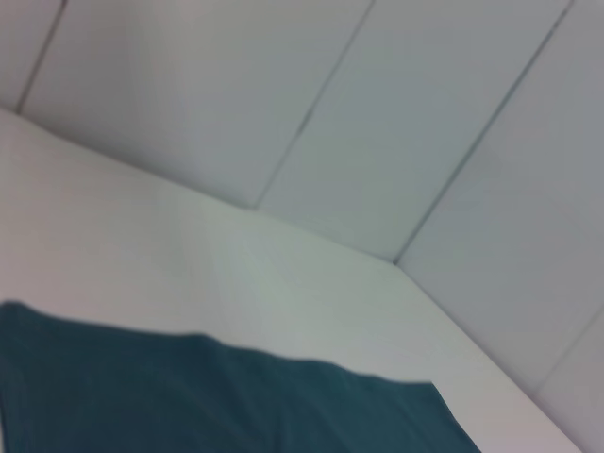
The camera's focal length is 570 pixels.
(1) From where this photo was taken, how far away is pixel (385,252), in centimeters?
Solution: 121.1 cm
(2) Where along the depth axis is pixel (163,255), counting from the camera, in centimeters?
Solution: 65.4 cm
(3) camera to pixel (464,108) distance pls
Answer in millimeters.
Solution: 1109 mm
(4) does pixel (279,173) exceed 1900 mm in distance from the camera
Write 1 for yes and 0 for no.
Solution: 0
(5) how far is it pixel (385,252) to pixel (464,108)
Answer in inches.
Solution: 12.9 in
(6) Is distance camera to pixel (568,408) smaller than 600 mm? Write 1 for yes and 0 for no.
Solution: 0
